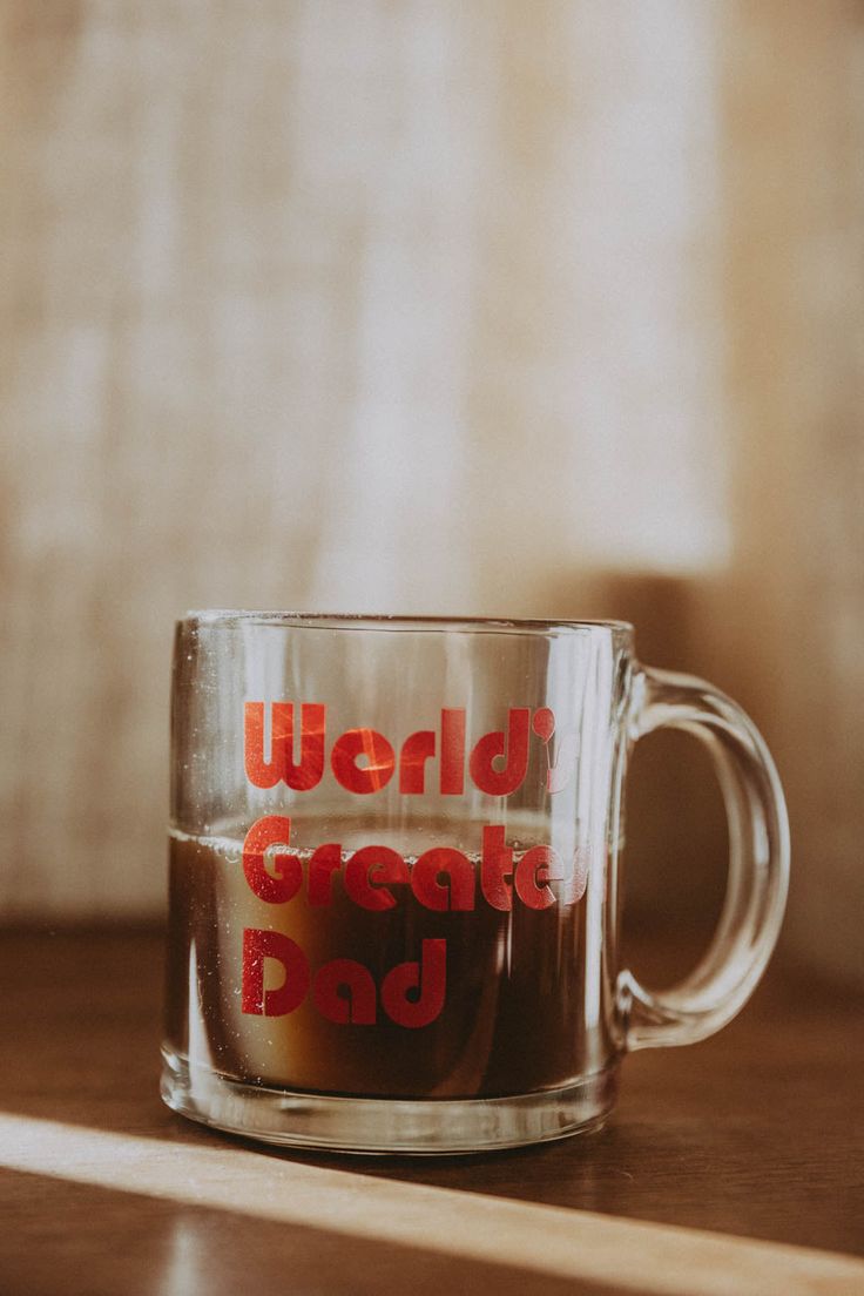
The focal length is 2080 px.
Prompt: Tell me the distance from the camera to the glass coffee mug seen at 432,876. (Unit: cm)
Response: That's 36.3 cm.

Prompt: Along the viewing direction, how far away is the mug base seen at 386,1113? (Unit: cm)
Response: Approximately 36.3 cm.

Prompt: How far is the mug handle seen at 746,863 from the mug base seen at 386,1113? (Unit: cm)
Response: About 9.2 cm, straight-line.

